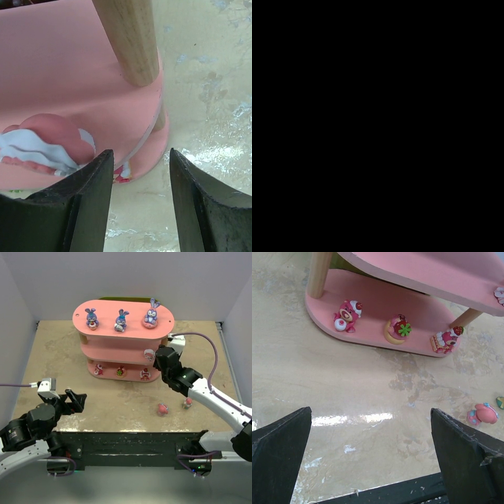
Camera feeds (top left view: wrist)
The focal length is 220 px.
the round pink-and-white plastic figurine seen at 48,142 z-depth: 119 mm
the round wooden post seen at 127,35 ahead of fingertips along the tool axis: 33 mm
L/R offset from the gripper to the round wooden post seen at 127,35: 7 mm left
